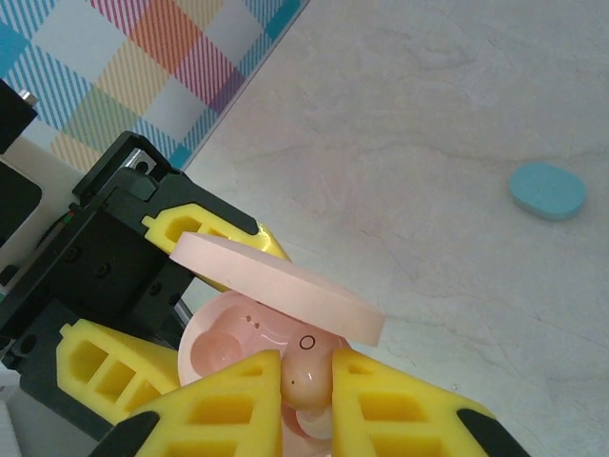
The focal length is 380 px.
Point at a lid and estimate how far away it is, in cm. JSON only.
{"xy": [301, 294], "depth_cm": 7.8}
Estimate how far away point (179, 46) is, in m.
0.607
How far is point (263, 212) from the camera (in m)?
0.516
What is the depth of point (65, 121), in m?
0.556
